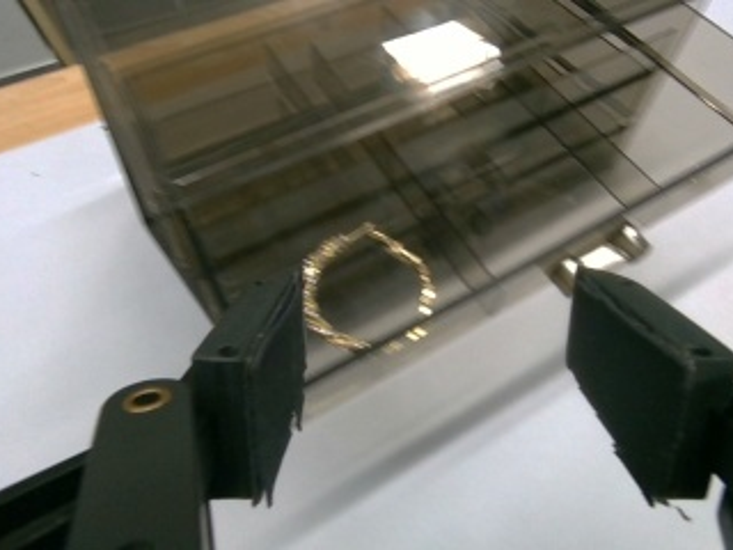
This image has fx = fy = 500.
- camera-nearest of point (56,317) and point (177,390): point (177,390)
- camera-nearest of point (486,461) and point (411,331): point (411,331)
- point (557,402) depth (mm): 213
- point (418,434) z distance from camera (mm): 208
